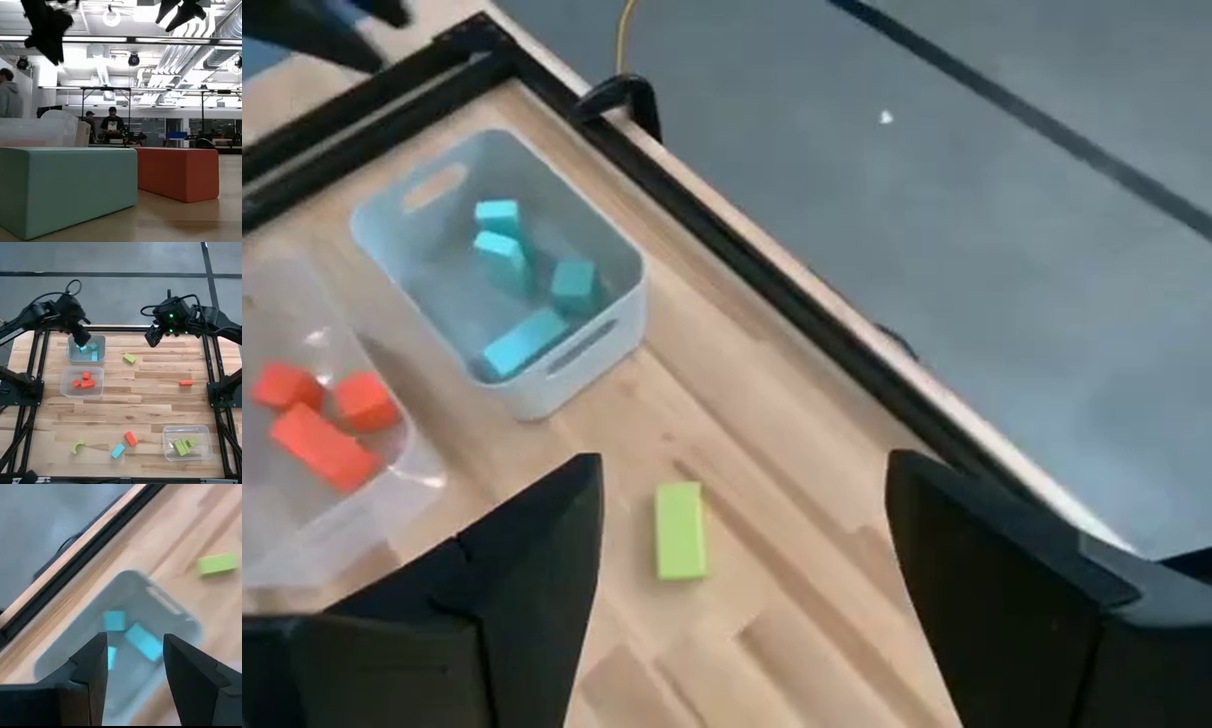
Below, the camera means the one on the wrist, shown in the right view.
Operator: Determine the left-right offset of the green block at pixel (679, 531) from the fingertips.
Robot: left 1.9 centimetres
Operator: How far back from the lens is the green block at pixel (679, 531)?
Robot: roughly 42.4 centimetres
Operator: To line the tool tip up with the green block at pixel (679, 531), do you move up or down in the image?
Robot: down
